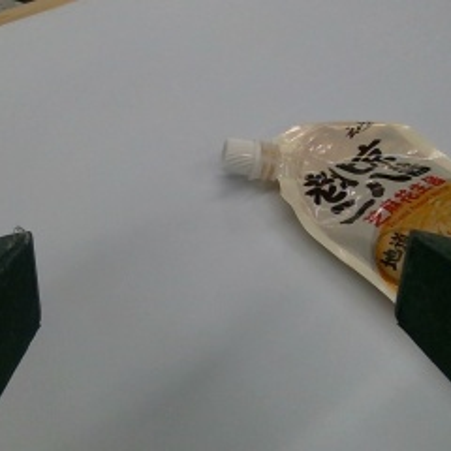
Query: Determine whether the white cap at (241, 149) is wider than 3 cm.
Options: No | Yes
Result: No
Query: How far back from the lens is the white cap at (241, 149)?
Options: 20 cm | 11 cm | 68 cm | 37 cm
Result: 20 cm
